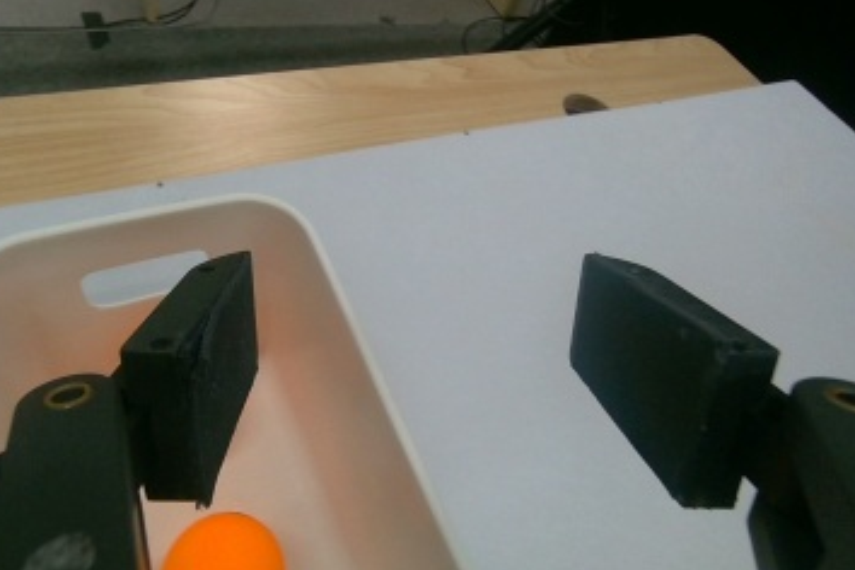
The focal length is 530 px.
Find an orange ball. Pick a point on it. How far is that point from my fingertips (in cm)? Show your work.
Where the fingertips would meet: at (409, 291), depth ≈ 11.2 cm
Orange ball: at (225, 544), depth ≈ 16.8 cm
Forward = object depth − fingertip depth = 16.8 − 11.2 = 5.6 cm
Right of the fingertips ≈ -5.4 cm
Down from the fingertips ≈ 8.3 cm
Straight-line distance = √(forward² + right² + down²) = √(5.6² + (-5.4)² + 8.3²) = 11.4 cm
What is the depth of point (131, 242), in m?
0.160
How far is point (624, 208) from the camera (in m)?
0.353
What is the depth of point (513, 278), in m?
0.300
